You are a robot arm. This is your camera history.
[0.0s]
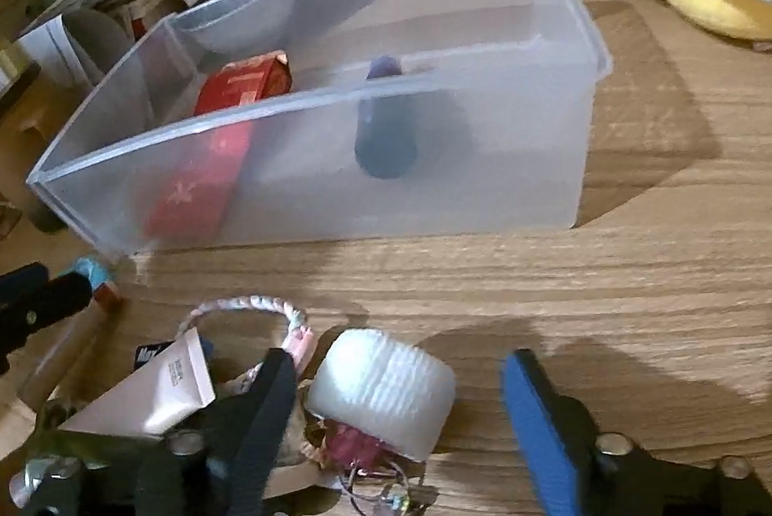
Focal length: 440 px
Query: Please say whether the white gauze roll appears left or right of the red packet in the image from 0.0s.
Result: Right.
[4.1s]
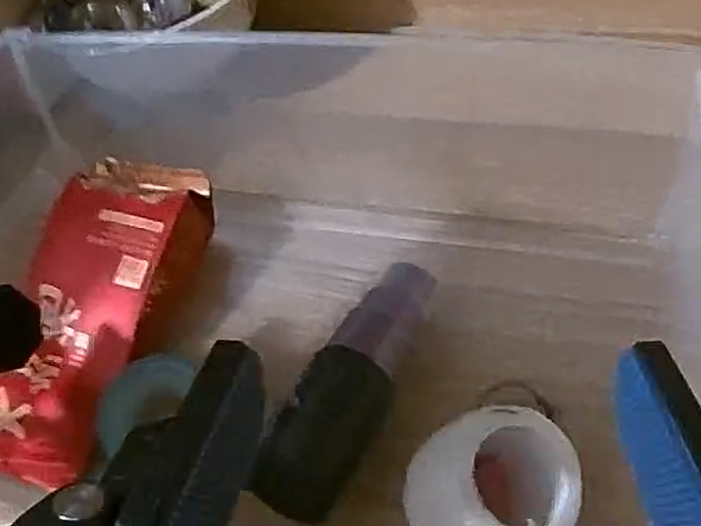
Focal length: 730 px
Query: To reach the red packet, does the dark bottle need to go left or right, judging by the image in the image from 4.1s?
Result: Left.
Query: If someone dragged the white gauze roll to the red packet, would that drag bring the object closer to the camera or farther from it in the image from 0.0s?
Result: Farther.
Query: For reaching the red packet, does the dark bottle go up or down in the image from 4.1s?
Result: Up.
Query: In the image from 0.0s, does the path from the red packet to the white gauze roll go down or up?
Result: Down.
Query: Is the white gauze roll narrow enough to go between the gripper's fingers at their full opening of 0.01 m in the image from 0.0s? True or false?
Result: False.
